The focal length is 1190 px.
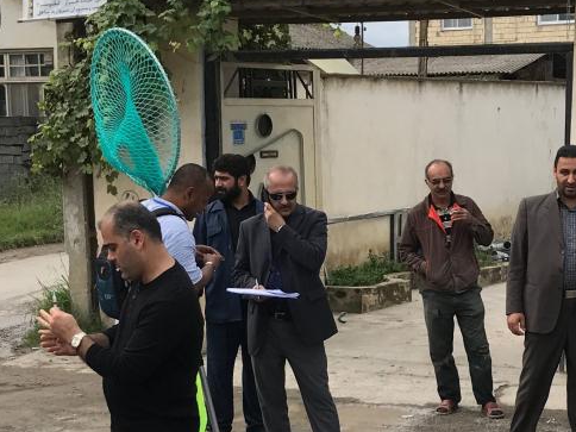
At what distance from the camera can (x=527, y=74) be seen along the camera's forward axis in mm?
23352

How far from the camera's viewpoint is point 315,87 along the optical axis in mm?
13917

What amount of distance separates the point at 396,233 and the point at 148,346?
1109 centimetres

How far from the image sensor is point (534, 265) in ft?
22.4

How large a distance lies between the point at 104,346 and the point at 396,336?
7.11 meters

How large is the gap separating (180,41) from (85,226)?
2002mm

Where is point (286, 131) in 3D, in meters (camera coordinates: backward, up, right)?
(-13.17, 0.91, -0.01)

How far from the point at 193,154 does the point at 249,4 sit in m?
1.64

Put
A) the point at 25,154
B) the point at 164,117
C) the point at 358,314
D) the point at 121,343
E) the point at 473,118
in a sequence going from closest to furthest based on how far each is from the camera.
the point at 121,343 → the point at 164,117 → the point at 358,314 → the point at 473,118 → the point at 25,154

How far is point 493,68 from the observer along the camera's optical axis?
2587 centimetres

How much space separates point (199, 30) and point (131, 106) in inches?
201

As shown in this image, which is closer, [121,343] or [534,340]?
[121,343]

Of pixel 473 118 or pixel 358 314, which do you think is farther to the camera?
pixel 473 118

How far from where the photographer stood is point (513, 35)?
1369 inches

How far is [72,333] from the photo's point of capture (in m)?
4.29

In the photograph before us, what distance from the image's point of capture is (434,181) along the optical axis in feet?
27.1

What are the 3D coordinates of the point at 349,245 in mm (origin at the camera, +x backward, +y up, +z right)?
(-14297, -359, 742)

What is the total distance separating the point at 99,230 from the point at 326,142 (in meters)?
9.82

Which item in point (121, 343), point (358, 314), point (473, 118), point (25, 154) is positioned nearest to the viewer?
point (121, 343)

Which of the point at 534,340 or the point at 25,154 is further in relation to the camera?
the point at 25,154

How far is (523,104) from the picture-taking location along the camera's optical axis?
773 inches

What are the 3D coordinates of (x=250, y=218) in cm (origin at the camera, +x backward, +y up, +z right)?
(-700, -2, -21)

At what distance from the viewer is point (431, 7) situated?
404 inches
